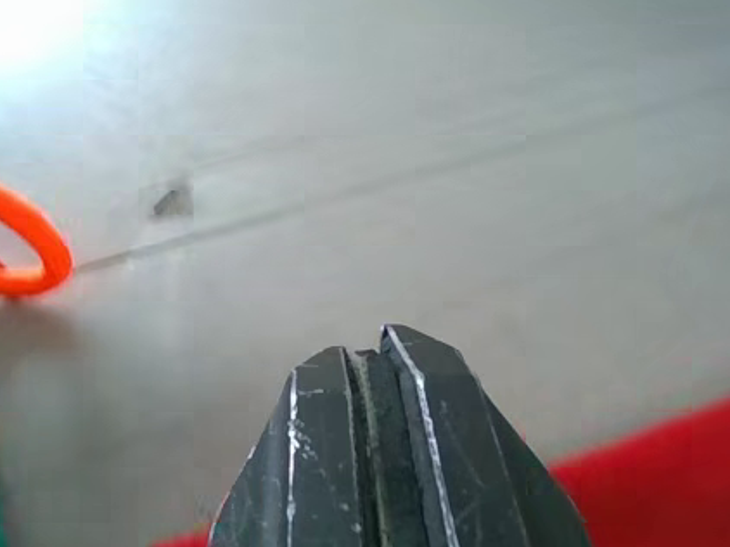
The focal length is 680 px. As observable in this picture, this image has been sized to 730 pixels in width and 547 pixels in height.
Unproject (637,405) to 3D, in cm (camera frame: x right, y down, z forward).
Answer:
(4.6, 2.2, 11.7)

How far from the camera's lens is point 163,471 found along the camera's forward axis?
0.327 feet

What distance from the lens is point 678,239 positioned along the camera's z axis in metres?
0.152

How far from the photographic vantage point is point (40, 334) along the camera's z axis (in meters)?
0.111

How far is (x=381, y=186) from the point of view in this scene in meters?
0.150

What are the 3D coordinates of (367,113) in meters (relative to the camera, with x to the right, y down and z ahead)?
(0.000, -0.038, 0.165)

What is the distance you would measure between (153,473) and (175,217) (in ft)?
0.178

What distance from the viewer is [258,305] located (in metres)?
0.125

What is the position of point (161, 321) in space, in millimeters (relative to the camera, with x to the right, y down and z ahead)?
(-36, 8, 118)

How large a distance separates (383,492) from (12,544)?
5.8 cm

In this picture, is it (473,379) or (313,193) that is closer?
(473,379)

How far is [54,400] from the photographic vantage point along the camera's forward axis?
0.104 meters

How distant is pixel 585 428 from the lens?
0.112 m

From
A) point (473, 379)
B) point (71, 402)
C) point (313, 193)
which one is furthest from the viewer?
point (313, 193)

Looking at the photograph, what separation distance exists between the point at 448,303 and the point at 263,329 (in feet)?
0.117

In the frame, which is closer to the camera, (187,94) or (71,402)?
(71,402)

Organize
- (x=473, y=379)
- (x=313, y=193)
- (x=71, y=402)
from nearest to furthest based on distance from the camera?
(x=473, y=379)
(x=71, y=402)
(x=313, y=193)

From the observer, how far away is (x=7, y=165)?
132 mm

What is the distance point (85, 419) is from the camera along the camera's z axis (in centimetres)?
10.3

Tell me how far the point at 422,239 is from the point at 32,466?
8.4 cm

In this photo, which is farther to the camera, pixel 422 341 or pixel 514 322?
pixel 514 322

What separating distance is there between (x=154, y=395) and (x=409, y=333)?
0.049 m
